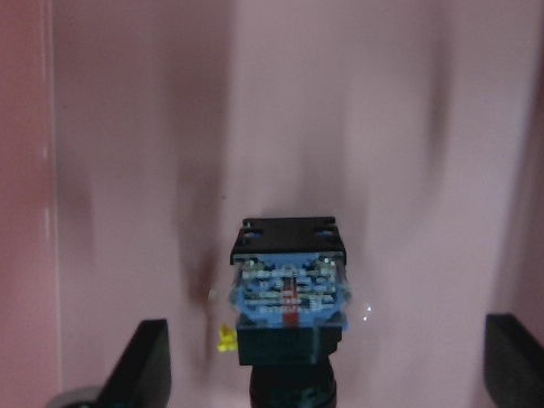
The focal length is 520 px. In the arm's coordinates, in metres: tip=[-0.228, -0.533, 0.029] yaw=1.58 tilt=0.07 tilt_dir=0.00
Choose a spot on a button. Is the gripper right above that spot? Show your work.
Button: at (290, 291)
Spot straight below the gripper: (323, 328)
Gap right in the picture ≈ -0.010 m
Gap up in the picture ≈ 0.015 m
Picture right, in the arm's axes = (cos(yaw), sin(yaw)) = (cos(1.58), sin(1.58)) = (-0.009, 1.000)
Picture up, in the arm's axes = (-sin(yaw), cos(yaw)) = (-1.000, -0.009)
Move = gap right × picture right + gap up × picture up = -0.010 × (-0.009, 1.000) + 0.015 × (-1.000, -0.009) = (-0.015, -0.010) m
Target = tip + move = (-0.228, -0.533) + (-0.015, -0.010) = (-0.243, -0.543) m
Distance to move = √((-0.015)² + (-0.010)²) = 0.018 m
Lined up (within 0.02 m)? 0.018 < 0.02, so yes
